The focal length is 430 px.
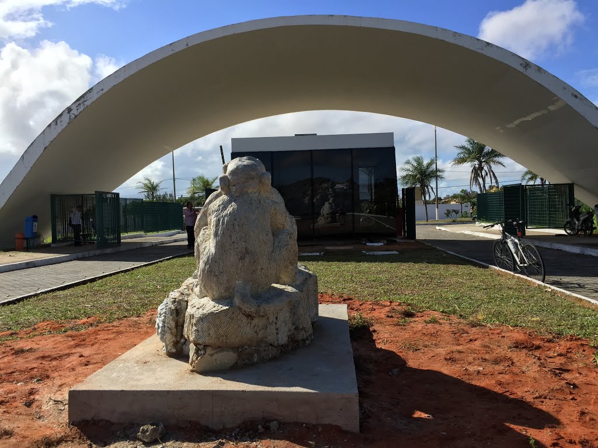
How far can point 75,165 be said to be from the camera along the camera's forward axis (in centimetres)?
1521

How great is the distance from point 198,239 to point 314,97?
52.7 ft

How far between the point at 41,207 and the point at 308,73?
11.1 meters

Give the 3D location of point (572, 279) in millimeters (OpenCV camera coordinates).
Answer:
(4755, 961, 7410)

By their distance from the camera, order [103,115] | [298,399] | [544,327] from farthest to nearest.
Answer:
[103,115] > [544,327] > [298,399]

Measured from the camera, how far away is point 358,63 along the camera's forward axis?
14750mm

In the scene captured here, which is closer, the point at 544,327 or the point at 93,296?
the point at 544,327

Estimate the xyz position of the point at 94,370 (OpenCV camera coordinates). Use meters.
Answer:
(-1.70, 1.22, 3.55)

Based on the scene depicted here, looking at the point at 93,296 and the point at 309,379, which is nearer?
the point at 309,379

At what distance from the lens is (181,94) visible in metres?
15.0

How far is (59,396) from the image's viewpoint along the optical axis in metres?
3.13

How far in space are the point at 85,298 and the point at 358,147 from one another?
11.0 m

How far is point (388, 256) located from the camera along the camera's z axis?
11367mm

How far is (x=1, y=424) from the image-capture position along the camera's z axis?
2.72 metres

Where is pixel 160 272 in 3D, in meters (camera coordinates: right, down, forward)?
(-3.04, 1.06, 9.32)

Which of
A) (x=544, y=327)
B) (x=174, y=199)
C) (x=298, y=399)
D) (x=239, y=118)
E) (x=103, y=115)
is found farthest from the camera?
(x=174, y=199)

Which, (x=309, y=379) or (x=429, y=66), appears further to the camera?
(x=429, y=66)

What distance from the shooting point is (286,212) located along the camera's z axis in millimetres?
3611

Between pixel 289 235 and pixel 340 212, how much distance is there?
12.1 meters

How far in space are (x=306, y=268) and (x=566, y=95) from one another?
11.1 m

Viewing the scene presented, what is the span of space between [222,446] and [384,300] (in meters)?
3.92

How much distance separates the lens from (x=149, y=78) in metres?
13.1

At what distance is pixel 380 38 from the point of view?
41.8 feet
